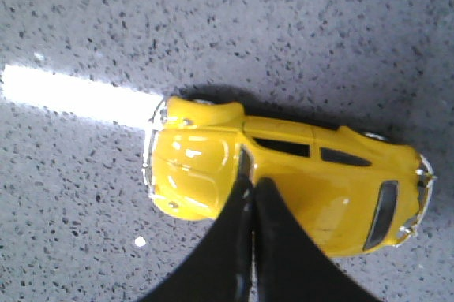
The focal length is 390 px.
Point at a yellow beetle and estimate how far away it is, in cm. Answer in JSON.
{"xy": [355, 188], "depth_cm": 12.9}
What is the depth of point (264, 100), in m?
0.160
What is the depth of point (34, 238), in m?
0.175
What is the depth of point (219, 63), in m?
0.158
